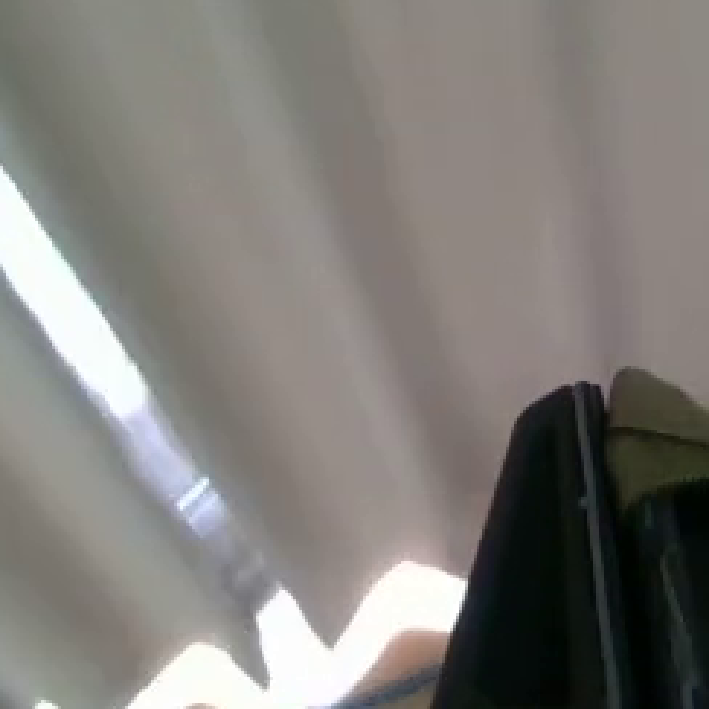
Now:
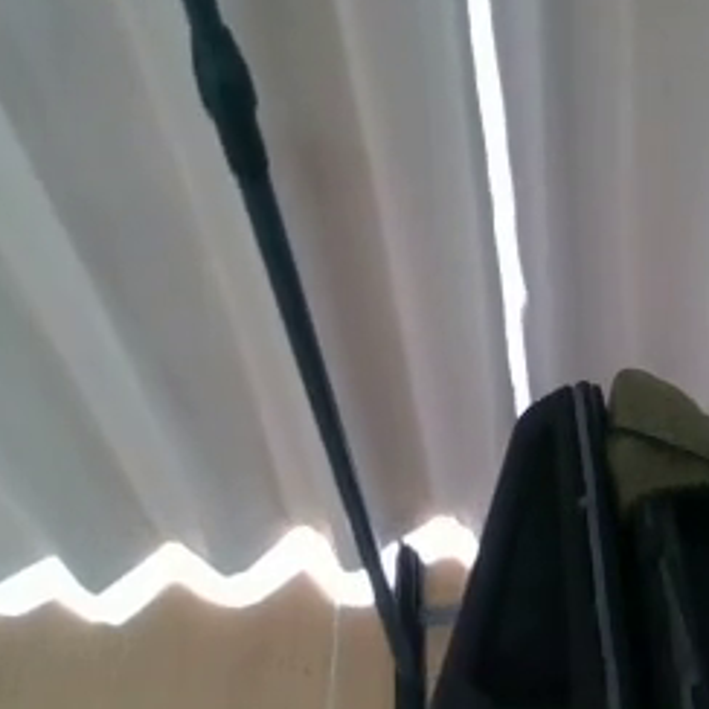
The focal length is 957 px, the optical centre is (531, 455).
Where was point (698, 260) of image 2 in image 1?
[327, 304]
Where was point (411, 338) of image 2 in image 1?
[35, 476]
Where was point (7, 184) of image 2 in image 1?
out of view
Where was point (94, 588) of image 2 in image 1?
out of view
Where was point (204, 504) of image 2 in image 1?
out of view
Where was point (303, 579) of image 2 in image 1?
out of view
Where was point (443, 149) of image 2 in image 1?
out of view
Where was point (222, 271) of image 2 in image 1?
out of view
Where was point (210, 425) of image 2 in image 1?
out of view
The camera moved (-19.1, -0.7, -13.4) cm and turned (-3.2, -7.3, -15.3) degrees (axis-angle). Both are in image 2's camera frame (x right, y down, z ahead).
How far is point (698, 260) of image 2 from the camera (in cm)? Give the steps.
Match in image 1: (327, 304)
Lens distortion: small
With the camera's turn undone = (327, 304) rotated by (3.2, 7.3, 15.3) degrees = (502, 220)
Shift in x = 502 − 698 = -196 px
Pixels from centre = 502 − 531 = -29 px
Depth = (focal length × move right − pixels from centre × move ahead) ÷ shift = (957 × (-19.1) − (-29) × (-13.4)) ÷ (-196) = (-18278.7 − 388.6) ÷ (-196) = -18667.3 ÷ (-196) = 95.2 cm
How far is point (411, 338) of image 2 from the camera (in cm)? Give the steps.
Match in image 1: (35, 476)
Lens distortion: small
With the camera's turn undone = (35, 476) rotated by (3.2, 7.3, 15.3) degrees = (196, 314)
Shift in x = 196 − 411 = -215 px
Pixels from centre = 196 − 531 = -335 px
Depth = (focal length × move right − pixels from centre × move ahead) ÷ shift = (957 × (-19.1) − (-335) × (-13.4)) ÷ (-215) = (-18278.7 − 4489) ÷ (-215) = -22767.7 ÷ (-215) = 105.9 cm
